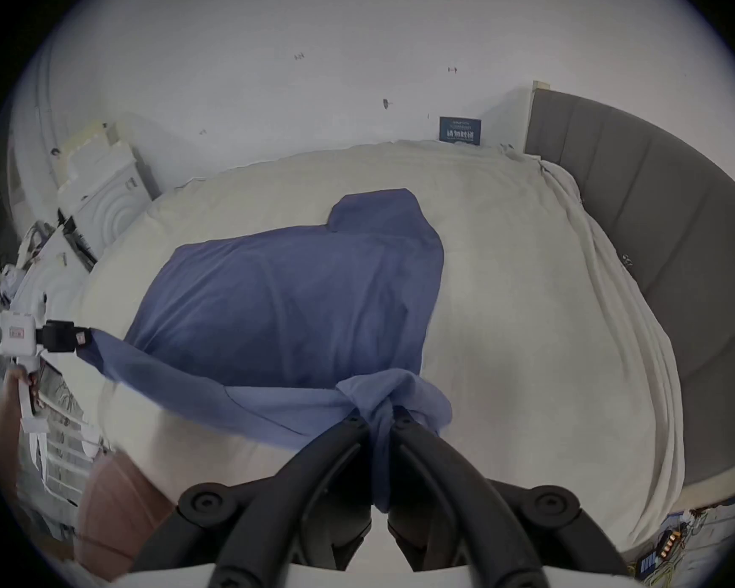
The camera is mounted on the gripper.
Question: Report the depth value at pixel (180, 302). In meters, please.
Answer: 0.380 meters

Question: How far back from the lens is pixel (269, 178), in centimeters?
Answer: 73.0 centimeters

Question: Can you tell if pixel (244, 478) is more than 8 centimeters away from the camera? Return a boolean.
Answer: true

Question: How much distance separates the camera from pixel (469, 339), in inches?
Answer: 10.8 inches

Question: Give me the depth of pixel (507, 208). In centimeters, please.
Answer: 42.7 centimeters

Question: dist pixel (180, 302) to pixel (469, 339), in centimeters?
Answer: 50.5 centimeters

